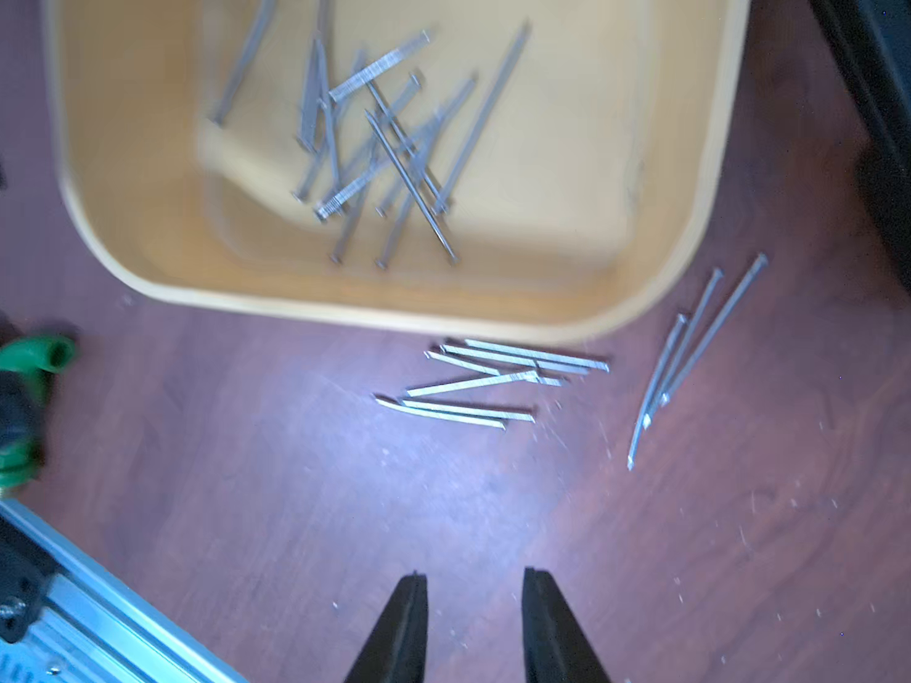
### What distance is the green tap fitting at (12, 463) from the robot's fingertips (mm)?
Approximately 334mm.

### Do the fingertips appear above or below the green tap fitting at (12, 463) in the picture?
Below.

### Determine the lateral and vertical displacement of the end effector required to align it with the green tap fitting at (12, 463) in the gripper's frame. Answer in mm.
Left: 293mm, then down: 81mm.

